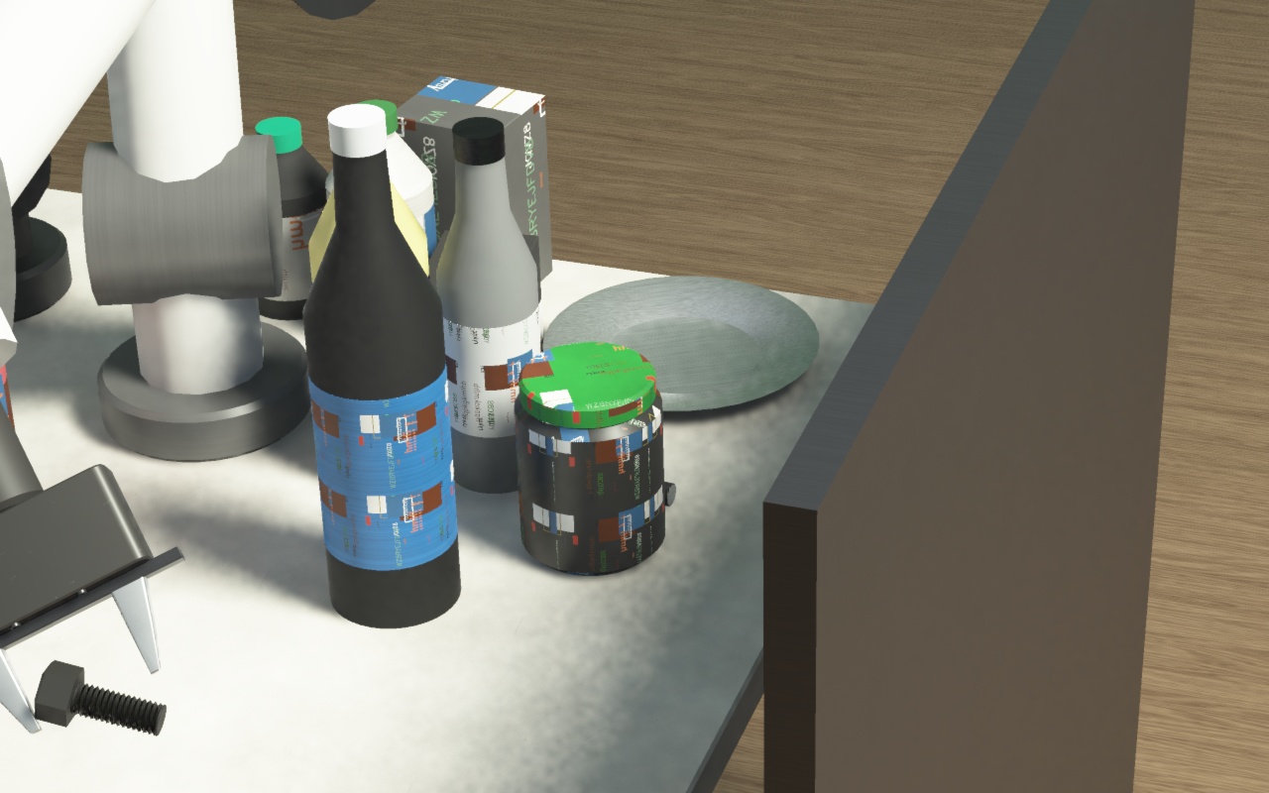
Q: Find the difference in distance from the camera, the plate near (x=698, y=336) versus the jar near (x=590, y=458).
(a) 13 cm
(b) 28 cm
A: b
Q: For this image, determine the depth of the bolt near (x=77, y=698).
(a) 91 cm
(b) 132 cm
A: b
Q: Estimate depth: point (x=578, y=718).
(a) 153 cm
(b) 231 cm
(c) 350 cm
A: a
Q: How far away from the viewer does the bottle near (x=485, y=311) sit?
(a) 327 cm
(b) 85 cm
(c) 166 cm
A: c
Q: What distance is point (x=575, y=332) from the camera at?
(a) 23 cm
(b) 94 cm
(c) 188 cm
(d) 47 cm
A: c
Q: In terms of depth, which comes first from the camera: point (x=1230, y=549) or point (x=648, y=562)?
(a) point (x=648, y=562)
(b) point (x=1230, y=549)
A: a
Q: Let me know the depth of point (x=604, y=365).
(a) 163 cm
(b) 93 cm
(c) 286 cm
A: a
